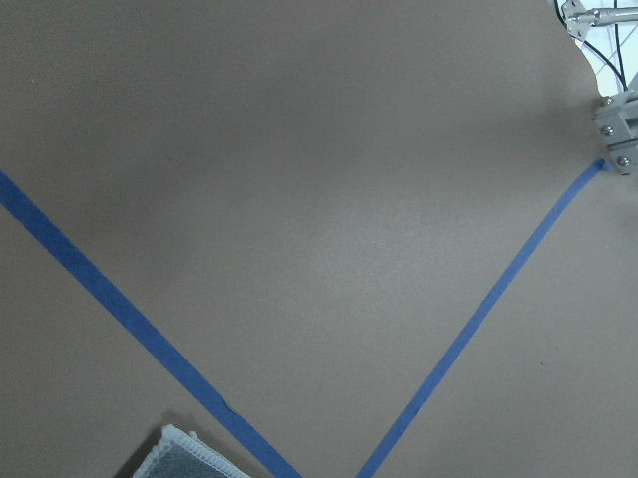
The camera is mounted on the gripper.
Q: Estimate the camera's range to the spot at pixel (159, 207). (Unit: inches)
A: Close to 9.5 inches.
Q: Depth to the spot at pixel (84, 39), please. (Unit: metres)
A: Approximately 0.229 metres.
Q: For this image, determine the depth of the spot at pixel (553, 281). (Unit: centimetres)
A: The spot at pixel (553, 281) sits about 36.9 centimetres away.
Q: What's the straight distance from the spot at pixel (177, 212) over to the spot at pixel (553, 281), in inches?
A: Estimated: 11.6 inches.
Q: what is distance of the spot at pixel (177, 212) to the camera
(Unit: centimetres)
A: The depth is 24.4 centimetres.
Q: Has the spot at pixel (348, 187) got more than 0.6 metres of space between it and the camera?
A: nope
